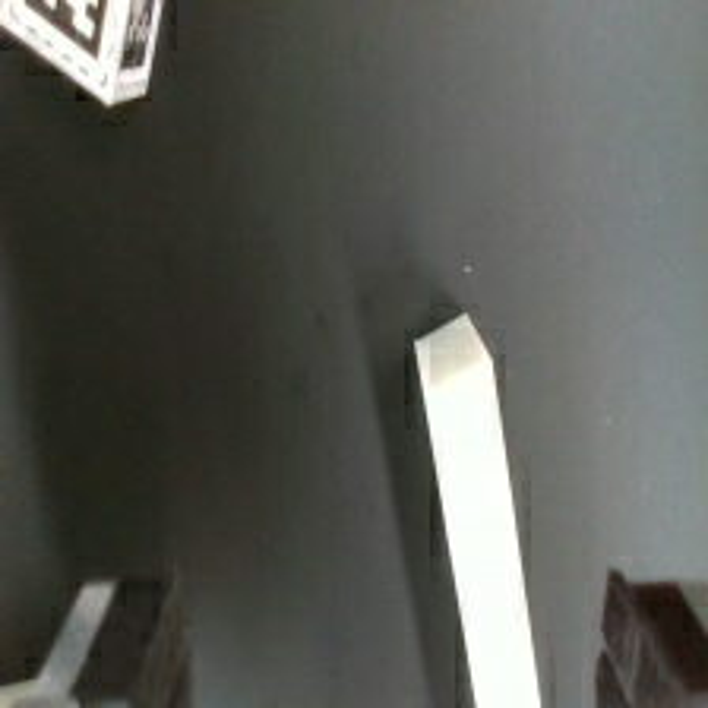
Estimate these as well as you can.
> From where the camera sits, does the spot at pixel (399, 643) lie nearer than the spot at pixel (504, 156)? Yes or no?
No.
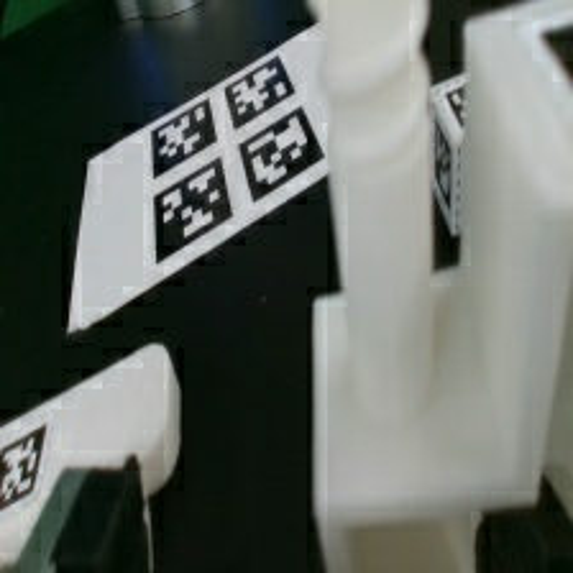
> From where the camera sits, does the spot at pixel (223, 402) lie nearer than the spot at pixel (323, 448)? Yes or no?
No.
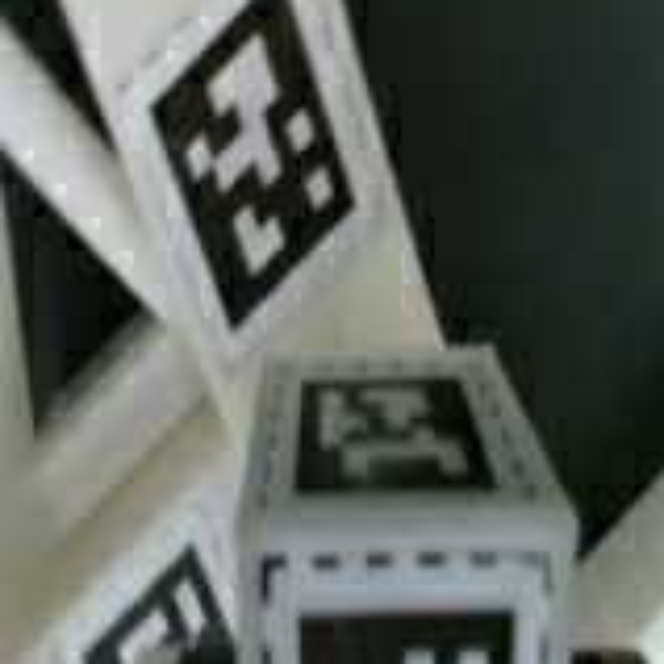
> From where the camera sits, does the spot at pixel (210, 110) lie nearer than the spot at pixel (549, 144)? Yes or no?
Yes.
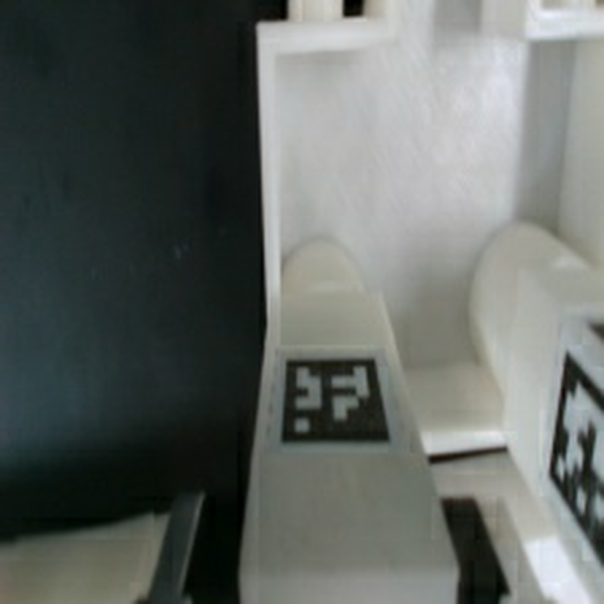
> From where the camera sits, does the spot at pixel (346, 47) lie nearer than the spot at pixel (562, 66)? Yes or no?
Yes.
